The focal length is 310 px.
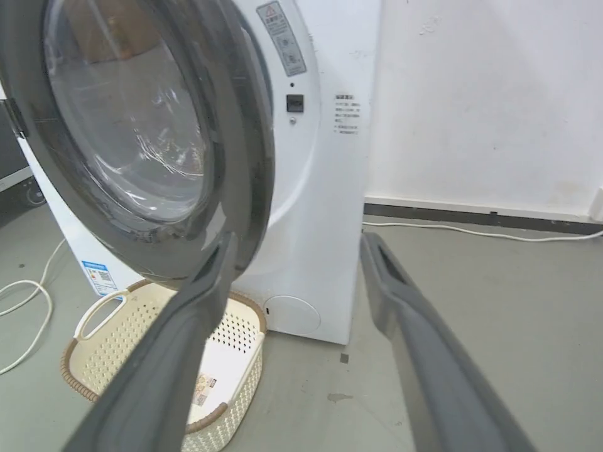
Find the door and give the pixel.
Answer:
[242,125]

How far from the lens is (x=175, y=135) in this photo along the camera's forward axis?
469 millimetres

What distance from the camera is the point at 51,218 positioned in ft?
3.675

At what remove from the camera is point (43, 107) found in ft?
1.453

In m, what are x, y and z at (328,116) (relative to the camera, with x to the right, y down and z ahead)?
(0.032, -0.134, 0.374)

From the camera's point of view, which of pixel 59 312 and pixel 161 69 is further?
pixel 59 312

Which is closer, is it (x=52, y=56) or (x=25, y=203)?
(x=52, y=56)

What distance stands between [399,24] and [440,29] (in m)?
0.097

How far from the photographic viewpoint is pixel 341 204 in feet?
1.436

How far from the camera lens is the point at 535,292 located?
29.77 inches

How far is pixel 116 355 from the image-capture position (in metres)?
0.558

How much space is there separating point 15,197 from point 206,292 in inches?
65.17

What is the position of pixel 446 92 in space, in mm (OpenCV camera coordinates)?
(380, -350, 807)

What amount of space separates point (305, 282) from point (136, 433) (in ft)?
1.614

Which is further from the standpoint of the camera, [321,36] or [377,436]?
[377,436]

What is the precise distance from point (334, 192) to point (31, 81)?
0.475 m

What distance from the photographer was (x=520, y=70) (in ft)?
2.445

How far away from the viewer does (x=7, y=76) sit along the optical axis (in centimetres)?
41.1
